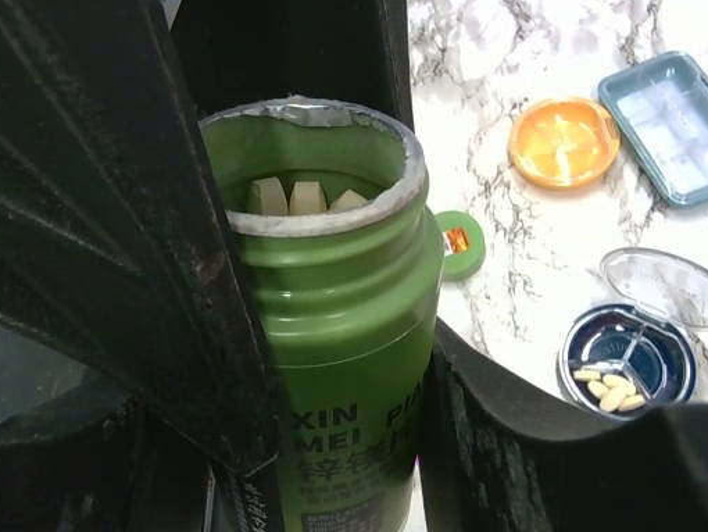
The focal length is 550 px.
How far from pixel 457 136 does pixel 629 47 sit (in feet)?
0.496

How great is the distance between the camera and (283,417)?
8.5 centimetres

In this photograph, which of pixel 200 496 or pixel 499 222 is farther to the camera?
pixel 499 222

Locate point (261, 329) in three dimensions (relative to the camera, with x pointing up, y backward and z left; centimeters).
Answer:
(-0.9, -7.4, 1.3)

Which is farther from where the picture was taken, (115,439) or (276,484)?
(276,484)

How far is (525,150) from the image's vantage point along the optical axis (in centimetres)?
40.7

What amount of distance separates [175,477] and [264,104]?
0.231ft

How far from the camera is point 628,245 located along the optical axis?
373mm

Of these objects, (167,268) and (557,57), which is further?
(557,57)

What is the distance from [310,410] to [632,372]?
0.310 m

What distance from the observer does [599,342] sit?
34.7 cm

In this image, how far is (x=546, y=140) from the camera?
0.405 m

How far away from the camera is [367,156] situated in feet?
0.327

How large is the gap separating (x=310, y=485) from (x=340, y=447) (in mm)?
11

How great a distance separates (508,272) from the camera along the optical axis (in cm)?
38.9

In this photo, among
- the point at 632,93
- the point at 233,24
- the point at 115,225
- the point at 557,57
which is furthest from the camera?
the point at 557,57

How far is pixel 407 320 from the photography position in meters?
0.082

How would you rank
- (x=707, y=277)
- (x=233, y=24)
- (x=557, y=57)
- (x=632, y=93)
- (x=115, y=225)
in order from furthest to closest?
(x=557, y=57) > (x=632, y=93) > (x=707, y=277) > (x=233, y=24) > (x=115, y=225)

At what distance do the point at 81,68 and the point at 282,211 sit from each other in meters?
0.058

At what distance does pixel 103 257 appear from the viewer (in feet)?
0.201

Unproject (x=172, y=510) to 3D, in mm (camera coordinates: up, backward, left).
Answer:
(-44, -99, 33)

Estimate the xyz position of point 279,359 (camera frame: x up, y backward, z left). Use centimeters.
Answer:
(-1.3, -7.7, 1.0)

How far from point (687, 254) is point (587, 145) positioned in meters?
0.099
